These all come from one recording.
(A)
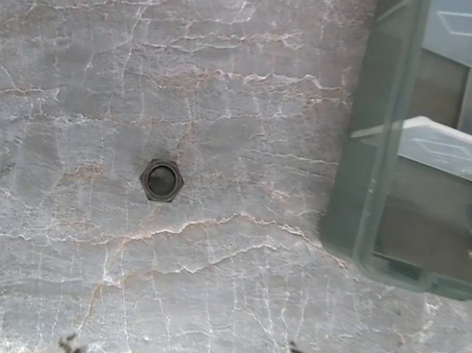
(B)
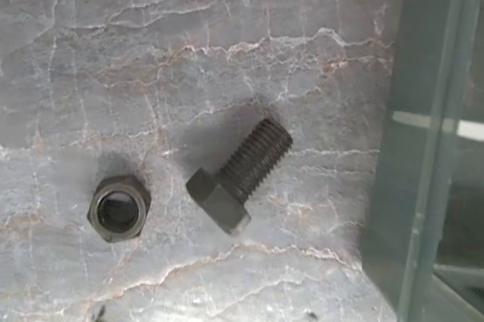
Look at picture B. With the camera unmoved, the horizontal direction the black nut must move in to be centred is right.
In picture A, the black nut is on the left.
